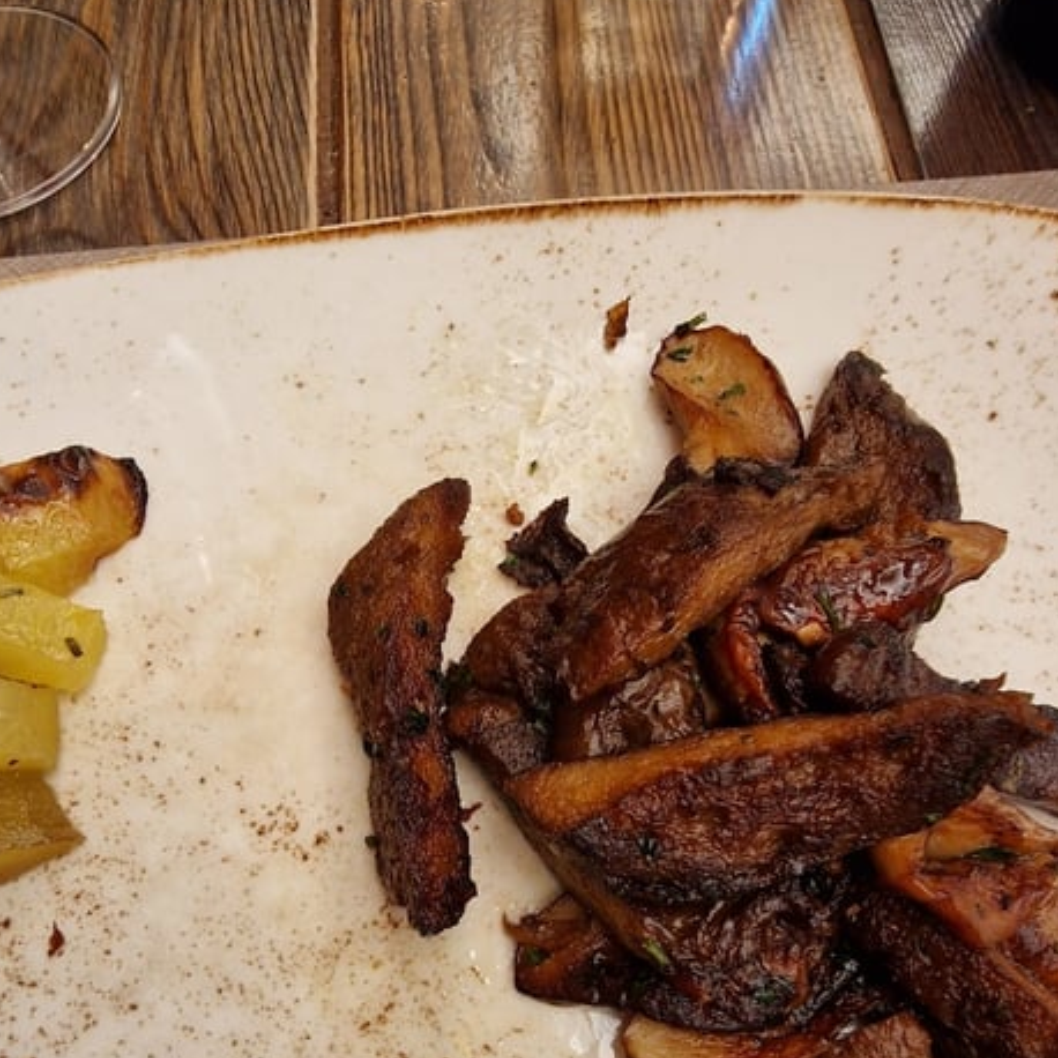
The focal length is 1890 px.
Q: How far does the camera sit from the seared meat-like strip at (763, 795)?
A: I'd estimate 27.7 centimetres.
Q: For this image, determine the depth of the spot at (869, 617).
A: About 28.9 centimetres from the camera.
Q: Range to the spot at (391, 583)?
A: 30.6 centimetres.
Q: Tell me how far into the scene the spot at (733, 375) sits, measured from the camera.
A: Depth: 32.4 centimetres.
Q: Depth estimate for the spot at (726, 638), please.
A: About 29.0 centimetres from the camera.
Q: Not the pixel distance, the real one: how far is the spot at (391, 583) from the seared meat-like strip at (763, 795)?
A: roughly 7.1 centimetres
Q: Give the 3D distance separating the spot at (733, 375) and the spot at (726, 638).
A: About 5.9 centimetres apart.
